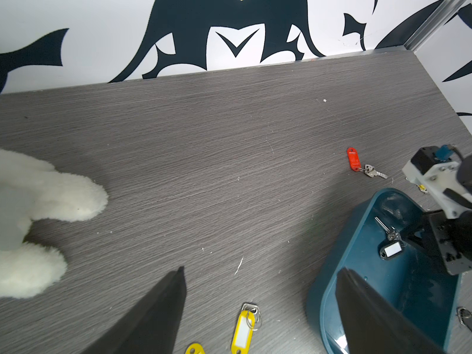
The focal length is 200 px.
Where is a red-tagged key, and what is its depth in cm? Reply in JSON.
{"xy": [351, 151], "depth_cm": 41.5}
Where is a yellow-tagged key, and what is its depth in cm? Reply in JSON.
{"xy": [245, 328], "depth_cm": 25.8}
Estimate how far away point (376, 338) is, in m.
0.066
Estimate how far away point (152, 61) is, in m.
0.355
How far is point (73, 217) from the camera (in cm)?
24.1
